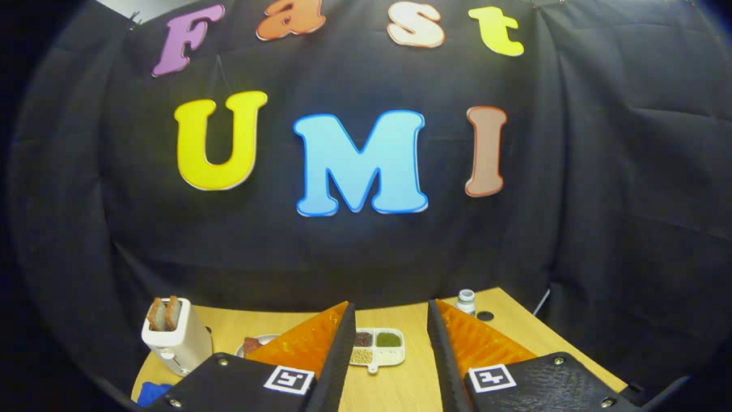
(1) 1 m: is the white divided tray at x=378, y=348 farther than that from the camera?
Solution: no
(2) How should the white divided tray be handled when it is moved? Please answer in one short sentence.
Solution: Keep it level so that the contents of its compartments do not spill or mix.
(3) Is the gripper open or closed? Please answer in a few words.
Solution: The gripper is open.
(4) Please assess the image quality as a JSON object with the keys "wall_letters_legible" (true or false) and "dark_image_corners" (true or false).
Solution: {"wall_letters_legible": true, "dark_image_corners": true}
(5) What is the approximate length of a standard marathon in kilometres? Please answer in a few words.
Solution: About 42.2 kilometres.
